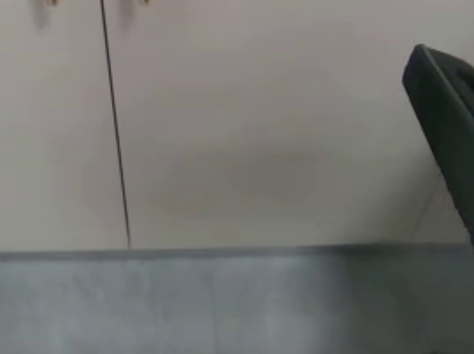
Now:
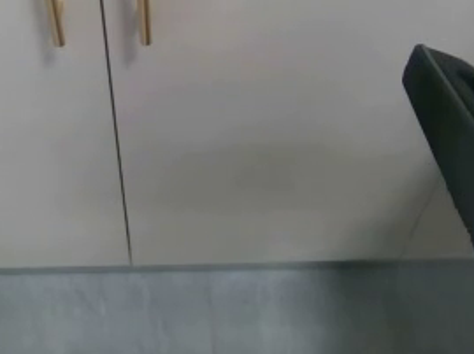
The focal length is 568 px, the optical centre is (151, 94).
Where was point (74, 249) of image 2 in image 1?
[70, 232]
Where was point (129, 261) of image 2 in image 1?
[127, 246]
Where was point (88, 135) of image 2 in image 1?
[84, 107]
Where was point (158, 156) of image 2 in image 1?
[158, 130]
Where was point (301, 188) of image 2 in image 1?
[306, 165]
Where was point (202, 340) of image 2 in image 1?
[204, 328]
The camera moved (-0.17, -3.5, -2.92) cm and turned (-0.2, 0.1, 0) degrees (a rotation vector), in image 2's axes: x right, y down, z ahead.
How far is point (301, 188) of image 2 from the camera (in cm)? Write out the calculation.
Match in image 1: (306, 165)
Lens distortion: small
Corrected for the turn = (306, 165) rotated by (0.2, -0.1, 0) degrees = (305, 163)
Shift in y = 163 - 188 = -25 px
Pixels from centre = 163 - 94 = 69 px
Depth = (focal length · move down - pixels from centre · move ahead) / shift = (568 · (-3.5) - 69 · (-2.92)) / (-25) = (-1988 - (-201.48)) / (-25) = -1786.52 / (-25) = 71.5 cm
